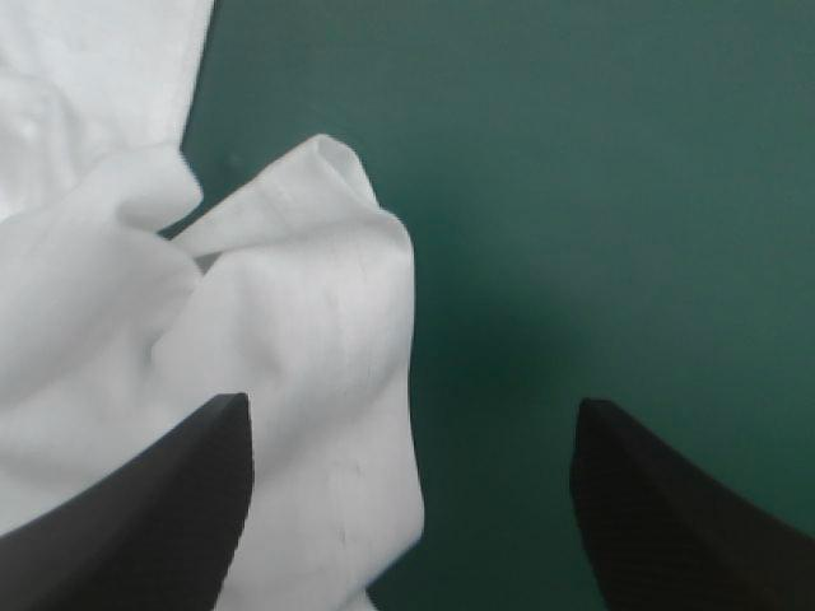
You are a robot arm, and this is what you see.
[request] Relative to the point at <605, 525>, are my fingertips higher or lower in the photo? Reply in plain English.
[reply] The fingertips are higher in the photo.
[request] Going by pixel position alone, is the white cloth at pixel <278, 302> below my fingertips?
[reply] No.
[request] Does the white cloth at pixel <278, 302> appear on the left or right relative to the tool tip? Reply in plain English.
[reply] Left.
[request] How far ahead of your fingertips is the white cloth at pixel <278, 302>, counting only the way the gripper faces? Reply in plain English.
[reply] About 4.7 centimetres along the axis.
